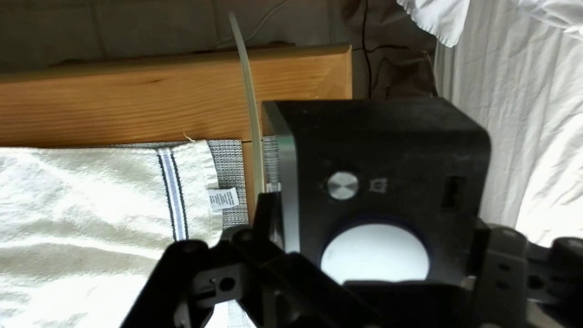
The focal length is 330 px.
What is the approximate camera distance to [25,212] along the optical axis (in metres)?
0.353

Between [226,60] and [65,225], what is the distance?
25.0 centimetres

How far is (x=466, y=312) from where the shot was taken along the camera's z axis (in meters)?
0.077

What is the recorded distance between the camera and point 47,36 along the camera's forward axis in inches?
35.35

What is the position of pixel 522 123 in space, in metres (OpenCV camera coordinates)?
(0.286, -0.054, 0.418)

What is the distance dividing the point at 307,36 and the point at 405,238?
907 mm

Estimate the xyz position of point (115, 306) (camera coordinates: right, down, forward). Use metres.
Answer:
(-0.220, 0.174, 0.415)

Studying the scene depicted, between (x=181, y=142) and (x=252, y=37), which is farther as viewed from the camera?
(x=252, y=37)

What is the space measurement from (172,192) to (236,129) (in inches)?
3.92

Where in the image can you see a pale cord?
[249,91]

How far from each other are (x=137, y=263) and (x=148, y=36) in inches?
29.05

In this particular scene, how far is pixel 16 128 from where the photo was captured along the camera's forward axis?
32.7 centimetres

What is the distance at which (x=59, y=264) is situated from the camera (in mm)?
376

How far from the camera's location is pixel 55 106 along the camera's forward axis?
0.322 metres

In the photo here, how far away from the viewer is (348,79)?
33.2 centimetres

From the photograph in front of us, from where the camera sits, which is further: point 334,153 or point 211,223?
point 211,223

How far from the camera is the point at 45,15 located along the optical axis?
87.7 cm

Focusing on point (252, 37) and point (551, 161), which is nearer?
point (551, 161)
